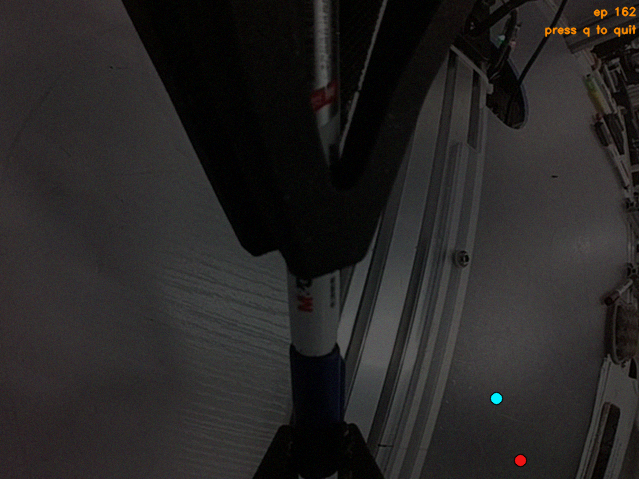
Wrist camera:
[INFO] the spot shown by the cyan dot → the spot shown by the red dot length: 8.6 cm
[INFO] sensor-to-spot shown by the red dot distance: 25.5 cm
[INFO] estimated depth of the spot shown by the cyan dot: 24.0 cm
